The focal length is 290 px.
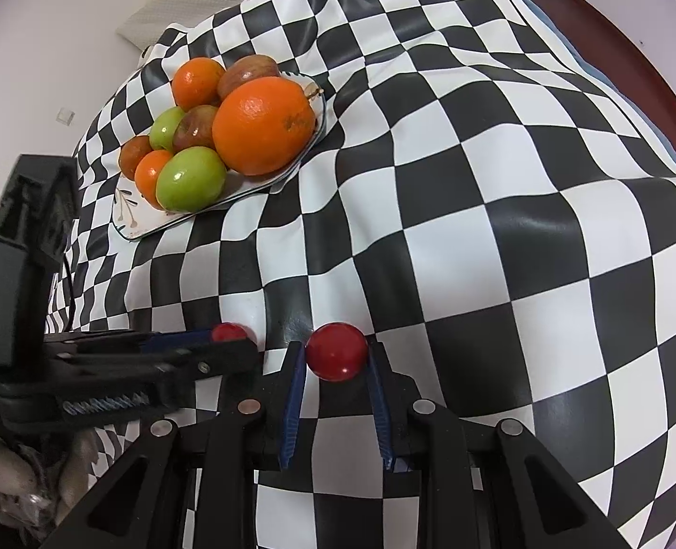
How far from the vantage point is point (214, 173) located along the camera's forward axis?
0.664 ft

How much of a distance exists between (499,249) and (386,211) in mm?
58

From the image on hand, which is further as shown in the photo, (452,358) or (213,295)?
(213,295)

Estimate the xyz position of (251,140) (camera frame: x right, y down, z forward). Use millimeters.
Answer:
(-61, -96, 188)

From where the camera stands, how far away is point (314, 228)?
0.185 metres

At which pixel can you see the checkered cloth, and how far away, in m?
(503, 219), 0.106 m

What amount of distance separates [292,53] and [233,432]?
0.332 meters

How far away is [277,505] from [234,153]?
236mm

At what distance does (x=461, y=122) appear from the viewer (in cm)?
13.2

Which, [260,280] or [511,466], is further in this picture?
[260,280]

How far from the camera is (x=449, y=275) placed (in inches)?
4.59

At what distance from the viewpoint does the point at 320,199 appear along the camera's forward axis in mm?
186

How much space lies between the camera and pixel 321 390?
154 mm

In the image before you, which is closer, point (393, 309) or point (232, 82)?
point (393, 309)

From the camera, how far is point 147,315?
213mm

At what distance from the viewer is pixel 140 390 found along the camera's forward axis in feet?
0.281

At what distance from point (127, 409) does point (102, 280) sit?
0.826 ft

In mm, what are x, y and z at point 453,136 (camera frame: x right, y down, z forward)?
(61, -73, 133)
